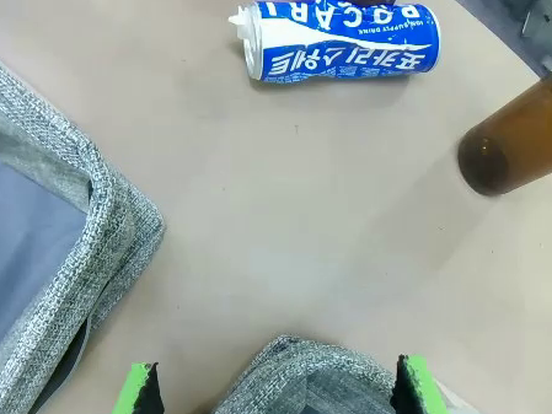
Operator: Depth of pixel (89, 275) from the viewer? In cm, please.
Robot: 16.2 centimeters
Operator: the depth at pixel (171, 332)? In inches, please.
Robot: 9.8 inches
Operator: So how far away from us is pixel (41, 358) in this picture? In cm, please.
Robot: 15.8 centimeters
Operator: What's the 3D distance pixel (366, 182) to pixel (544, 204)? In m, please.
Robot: 0.159 meters
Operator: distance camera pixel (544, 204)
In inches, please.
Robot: 12.4 inches
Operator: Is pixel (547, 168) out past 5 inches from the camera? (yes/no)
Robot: yes
